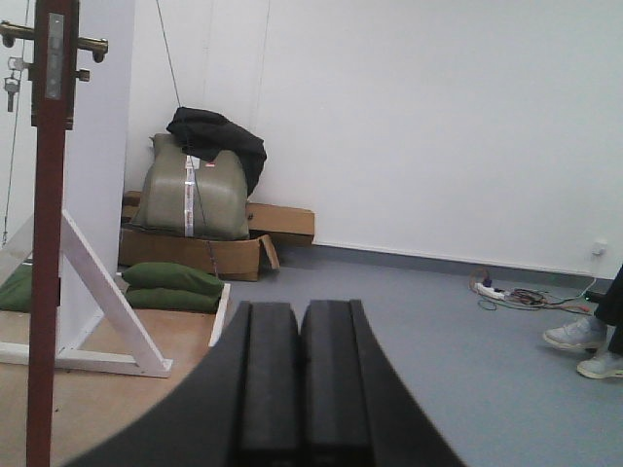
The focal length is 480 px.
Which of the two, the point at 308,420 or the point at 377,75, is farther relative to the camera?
the point at 377,75

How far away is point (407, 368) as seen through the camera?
208.8 cm

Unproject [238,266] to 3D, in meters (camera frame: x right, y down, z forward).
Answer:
(-0.346, 0.310, 2.760)

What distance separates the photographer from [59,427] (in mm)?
1362

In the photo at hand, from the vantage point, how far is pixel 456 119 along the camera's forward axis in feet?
10.585

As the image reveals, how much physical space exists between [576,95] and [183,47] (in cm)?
258.6

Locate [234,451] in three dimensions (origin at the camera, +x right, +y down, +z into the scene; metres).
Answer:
(-0.009, 0.033, 0.067)

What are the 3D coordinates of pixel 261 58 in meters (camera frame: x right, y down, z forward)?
(-0.241, -0.974, 3.079)

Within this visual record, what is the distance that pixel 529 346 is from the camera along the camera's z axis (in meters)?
2.475

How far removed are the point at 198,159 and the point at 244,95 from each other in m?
0.583

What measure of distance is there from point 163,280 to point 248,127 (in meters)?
1.293

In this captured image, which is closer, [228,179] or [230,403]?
[230,403]

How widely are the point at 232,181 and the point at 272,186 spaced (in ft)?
1.697

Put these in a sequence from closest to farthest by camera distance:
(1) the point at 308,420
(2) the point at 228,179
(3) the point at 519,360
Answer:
(1) the point at 308,420 → (3) the point at 519,360 → (2) the point at 228,179

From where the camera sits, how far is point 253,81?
10.205 feet

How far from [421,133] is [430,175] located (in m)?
0.294

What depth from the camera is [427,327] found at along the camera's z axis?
2.527 meters

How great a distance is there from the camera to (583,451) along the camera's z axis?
1.680m

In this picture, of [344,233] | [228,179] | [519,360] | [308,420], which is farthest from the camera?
[344,233]

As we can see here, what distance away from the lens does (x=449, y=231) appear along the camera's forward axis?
3.409m

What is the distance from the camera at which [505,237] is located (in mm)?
3444

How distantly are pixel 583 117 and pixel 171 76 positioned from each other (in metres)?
2.730
